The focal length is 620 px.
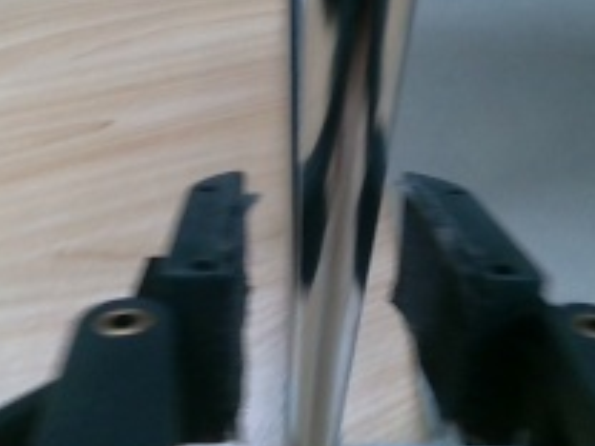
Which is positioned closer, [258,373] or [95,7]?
[258,373]

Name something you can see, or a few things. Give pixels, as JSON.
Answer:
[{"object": "chrome post", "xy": [344, 135]}]

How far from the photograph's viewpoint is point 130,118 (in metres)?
0.233

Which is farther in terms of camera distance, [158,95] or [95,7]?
[95,7]

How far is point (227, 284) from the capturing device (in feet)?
0.256

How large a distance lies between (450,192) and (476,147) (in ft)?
0.432

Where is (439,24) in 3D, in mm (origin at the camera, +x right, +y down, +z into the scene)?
(63, -89, 277)

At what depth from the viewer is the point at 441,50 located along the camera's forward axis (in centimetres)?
26.4

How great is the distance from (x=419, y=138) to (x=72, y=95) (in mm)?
136

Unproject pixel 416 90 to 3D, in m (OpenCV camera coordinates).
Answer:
(0.047, -0.053, 0.247)

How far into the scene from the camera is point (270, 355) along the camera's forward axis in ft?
0.566

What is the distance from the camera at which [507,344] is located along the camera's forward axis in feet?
0.257

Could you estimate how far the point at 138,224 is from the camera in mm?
200

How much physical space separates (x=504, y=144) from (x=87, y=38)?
0.181 m

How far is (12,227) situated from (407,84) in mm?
157

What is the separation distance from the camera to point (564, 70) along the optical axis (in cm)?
25.6

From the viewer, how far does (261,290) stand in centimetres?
18.6

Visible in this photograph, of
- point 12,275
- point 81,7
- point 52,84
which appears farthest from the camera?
point 81,7
